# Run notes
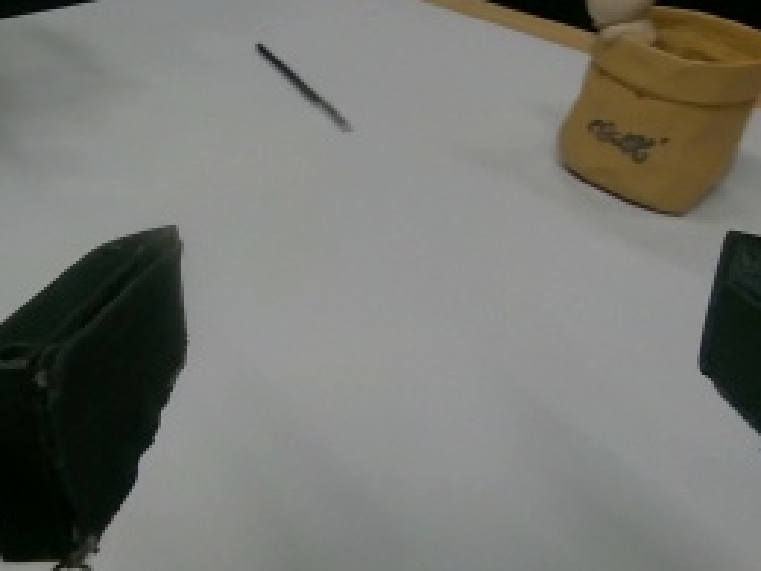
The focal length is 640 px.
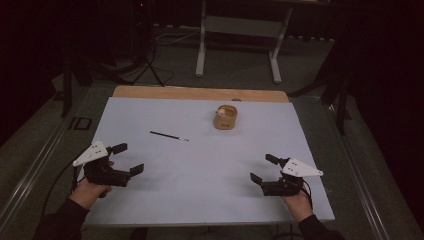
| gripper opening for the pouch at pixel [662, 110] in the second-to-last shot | 75mm |
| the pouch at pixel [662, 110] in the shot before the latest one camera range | 280mm |
